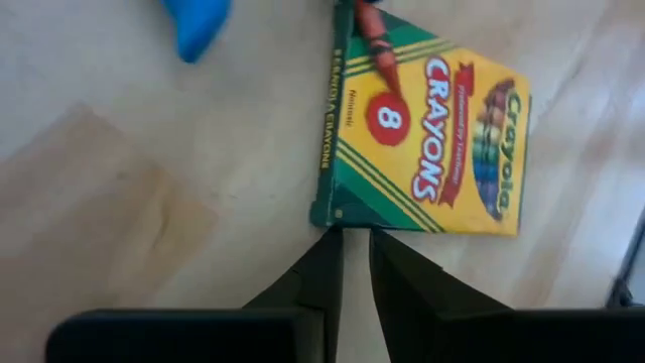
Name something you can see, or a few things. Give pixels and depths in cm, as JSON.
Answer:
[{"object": "crayon box", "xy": [424, 131], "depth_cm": 10.8}]

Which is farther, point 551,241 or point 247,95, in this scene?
point 551,241

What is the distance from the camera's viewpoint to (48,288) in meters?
0.070

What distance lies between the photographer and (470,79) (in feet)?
0.391

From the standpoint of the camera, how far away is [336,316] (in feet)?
0.269

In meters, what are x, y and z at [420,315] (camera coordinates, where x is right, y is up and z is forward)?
(0.018, -0.025, 0.063)

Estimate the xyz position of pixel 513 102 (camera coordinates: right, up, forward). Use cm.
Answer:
(7.6, 3.3, 13.1)

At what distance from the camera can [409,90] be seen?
0.106 meters

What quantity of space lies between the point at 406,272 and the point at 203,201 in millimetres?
52

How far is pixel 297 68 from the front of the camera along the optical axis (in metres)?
0.093

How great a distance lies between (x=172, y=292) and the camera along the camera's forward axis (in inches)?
3.03

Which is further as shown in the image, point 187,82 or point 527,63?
point 527,63

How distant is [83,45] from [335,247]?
2.99 inches

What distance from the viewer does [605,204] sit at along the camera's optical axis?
18.6 centimetres

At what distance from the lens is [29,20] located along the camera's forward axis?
0.067 meters

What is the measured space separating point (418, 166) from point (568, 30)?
12.8 centimetres

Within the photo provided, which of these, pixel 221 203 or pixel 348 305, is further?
pixel 348 305

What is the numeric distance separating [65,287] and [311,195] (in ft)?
0.204
